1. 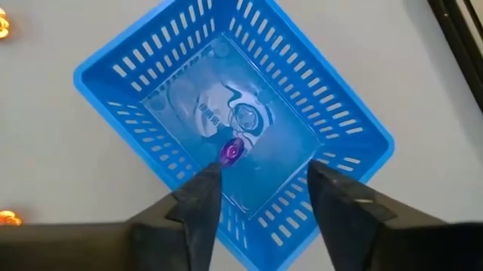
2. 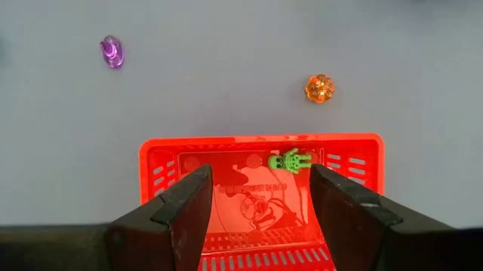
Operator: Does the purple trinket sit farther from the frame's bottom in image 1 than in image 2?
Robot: no
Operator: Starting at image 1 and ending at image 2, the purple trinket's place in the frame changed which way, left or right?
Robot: left
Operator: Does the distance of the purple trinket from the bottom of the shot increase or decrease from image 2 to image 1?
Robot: decrease
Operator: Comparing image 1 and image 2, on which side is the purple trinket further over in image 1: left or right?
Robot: right
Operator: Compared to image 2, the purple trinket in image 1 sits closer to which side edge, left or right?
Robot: right
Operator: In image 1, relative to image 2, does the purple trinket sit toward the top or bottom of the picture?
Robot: bottom
